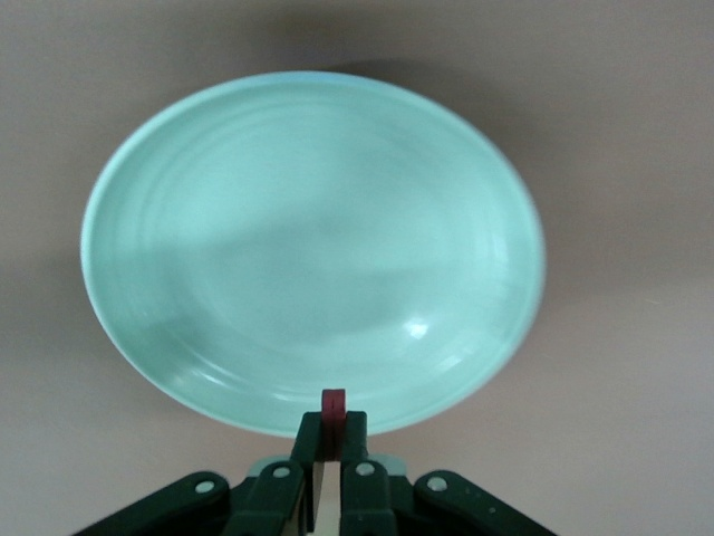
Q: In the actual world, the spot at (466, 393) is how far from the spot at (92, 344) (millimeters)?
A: 206 mm
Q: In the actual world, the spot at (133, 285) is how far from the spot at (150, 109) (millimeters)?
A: 78 mm
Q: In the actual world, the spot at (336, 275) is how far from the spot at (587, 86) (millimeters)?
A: 133 mm
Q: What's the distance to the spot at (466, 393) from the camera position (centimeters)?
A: 23.0 cm
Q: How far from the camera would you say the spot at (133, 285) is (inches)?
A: 7.7 in
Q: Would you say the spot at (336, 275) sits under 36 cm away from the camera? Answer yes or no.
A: yes
